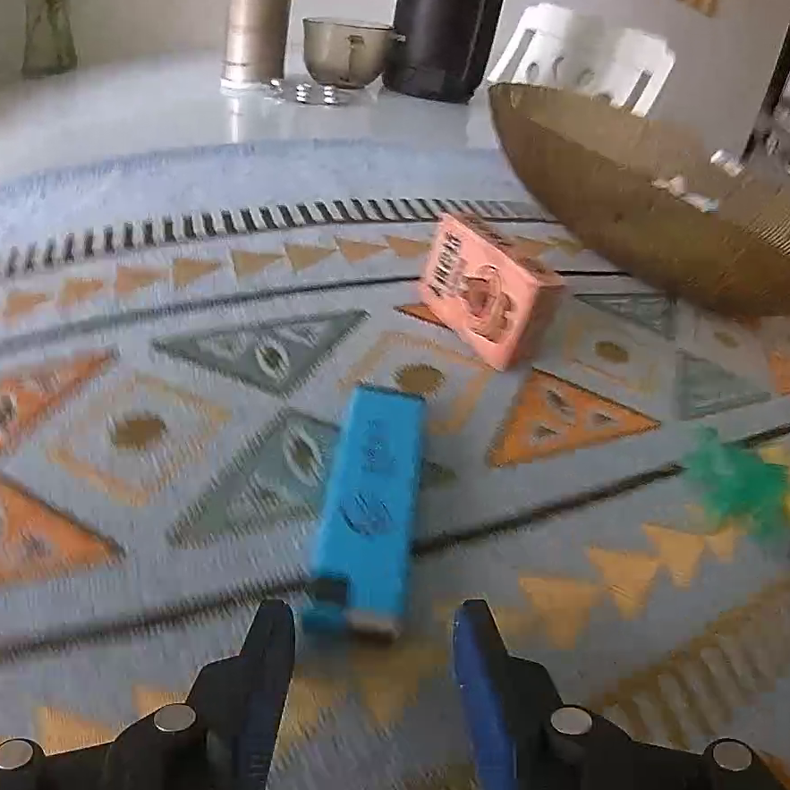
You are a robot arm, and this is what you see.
Viewing this photo on a small screen that starts at the top and scrolls down, which of the blue lighter-shaped block at <369, 514> or the small cup at <348, 49> comes into view last?
=> the blue lighter-shaped block
Reading the image from its top edge downward, does the small cup at <348, 49> come after the blue lighter-shaped block at <369, 514>?
=> no
